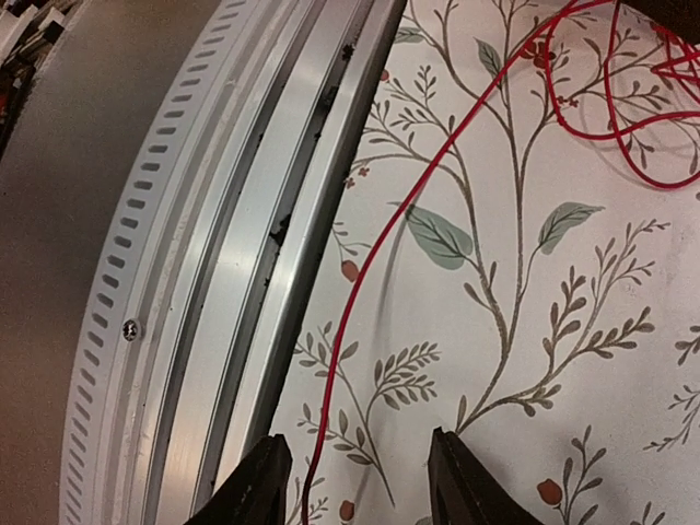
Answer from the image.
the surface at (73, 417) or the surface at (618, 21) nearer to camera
the surface at (618, 21)

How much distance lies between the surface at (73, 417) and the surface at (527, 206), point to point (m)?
about 0.253 m

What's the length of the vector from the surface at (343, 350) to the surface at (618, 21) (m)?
about 0.192 m

